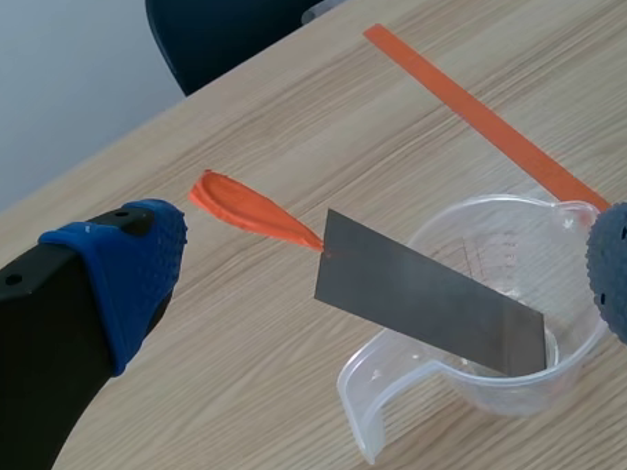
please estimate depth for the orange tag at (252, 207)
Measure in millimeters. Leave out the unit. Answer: 223
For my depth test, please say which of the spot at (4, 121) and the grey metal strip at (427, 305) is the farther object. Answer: spot at (4, 121)
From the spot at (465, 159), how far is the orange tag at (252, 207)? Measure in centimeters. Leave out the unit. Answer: 21.9
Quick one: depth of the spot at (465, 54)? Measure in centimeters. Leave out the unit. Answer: 45.2
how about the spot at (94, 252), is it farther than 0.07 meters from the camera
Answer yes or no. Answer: Yes
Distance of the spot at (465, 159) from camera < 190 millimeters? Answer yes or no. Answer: No
